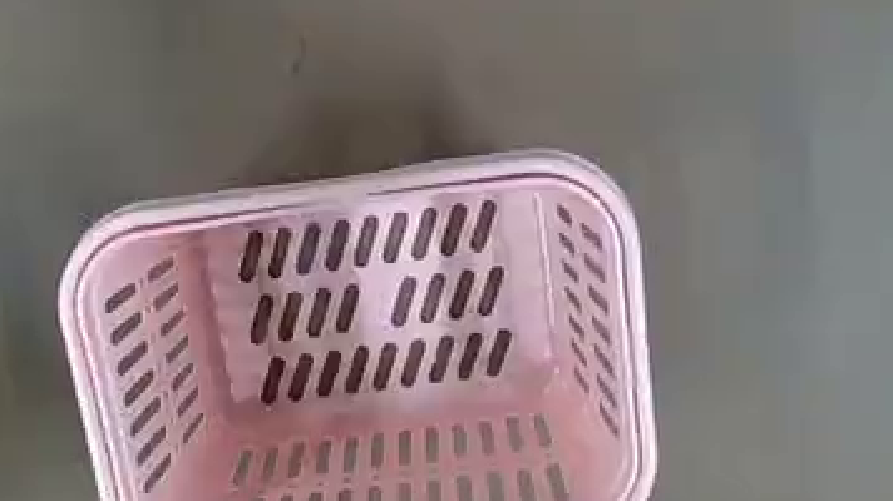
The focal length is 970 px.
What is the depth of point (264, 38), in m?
0.579
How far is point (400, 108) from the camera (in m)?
0.586
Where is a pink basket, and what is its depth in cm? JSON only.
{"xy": [385, 371], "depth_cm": 62.4}
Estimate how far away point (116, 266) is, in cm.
49.1
